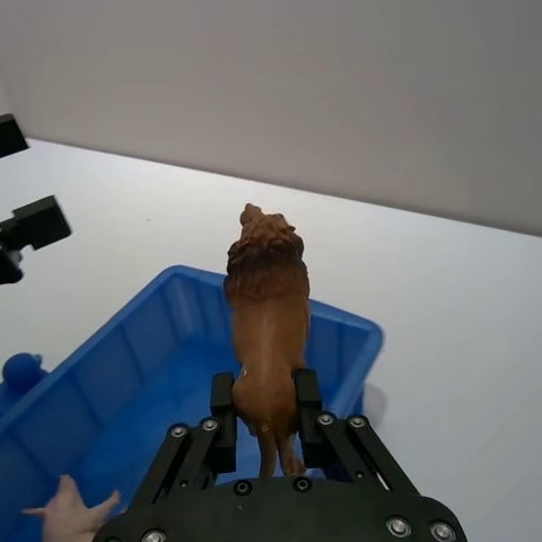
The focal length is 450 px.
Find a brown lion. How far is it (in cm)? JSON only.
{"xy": [265, 299], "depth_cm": 16.8}
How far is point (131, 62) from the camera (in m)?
0.611
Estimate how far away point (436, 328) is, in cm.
37.3
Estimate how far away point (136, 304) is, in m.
0.329
